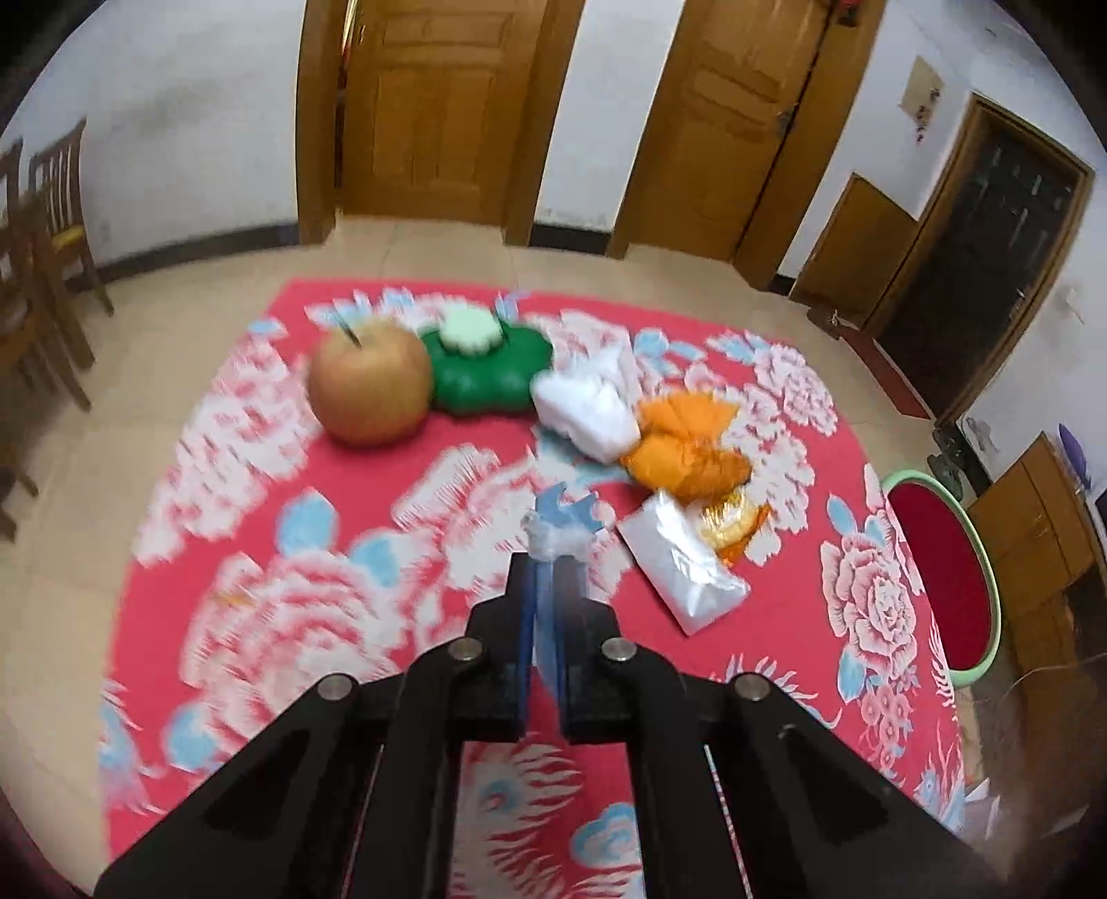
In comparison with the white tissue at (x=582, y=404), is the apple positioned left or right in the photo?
Left
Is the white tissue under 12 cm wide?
Yes
